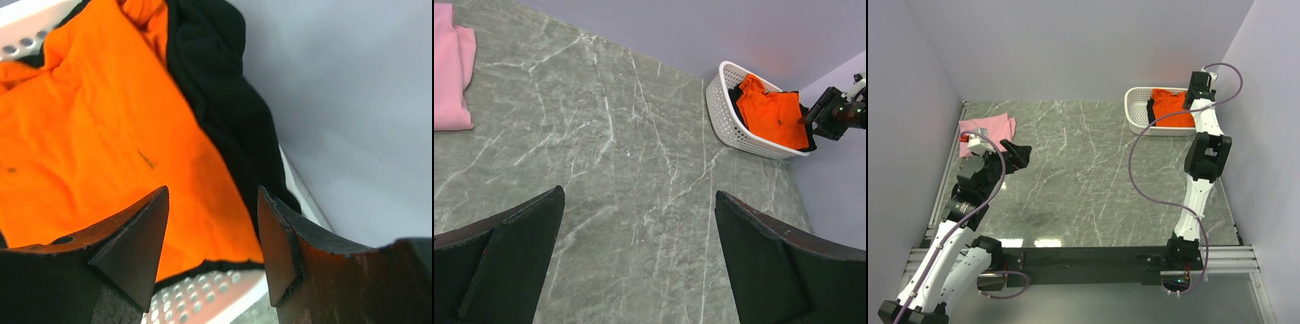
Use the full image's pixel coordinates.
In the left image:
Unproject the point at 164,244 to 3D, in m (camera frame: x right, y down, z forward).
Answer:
(-0.043, 0.065, 0.204)

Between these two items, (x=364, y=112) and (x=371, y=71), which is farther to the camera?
(x=364, y=112)

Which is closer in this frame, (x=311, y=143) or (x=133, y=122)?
(x=133, y=122)

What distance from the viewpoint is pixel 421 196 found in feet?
0.544

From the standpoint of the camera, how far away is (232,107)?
6.20 inches

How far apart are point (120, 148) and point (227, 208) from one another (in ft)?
0.305

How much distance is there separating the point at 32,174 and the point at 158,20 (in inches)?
5.94

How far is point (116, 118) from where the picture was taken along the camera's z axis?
188 mm

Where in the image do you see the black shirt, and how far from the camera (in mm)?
[223,88], 154 mm

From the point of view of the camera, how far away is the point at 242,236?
0.172 meters

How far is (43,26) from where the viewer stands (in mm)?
170

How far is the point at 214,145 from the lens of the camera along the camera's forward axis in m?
0.163

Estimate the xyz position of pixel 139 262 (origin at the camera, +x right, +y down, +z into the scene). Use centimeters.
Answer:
(-3.0, 3.8, 9.8)

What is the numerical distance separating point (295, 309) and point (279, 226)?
26 millimetres

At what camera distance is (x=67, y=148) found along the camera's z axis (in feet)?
0.661

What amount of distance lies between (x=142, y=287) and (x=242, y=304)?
10.0cm

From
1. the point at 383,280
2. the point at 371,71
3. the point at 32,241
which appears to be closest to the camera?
the point at 383,280

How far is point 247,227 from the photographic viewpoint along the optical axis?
0.553ft
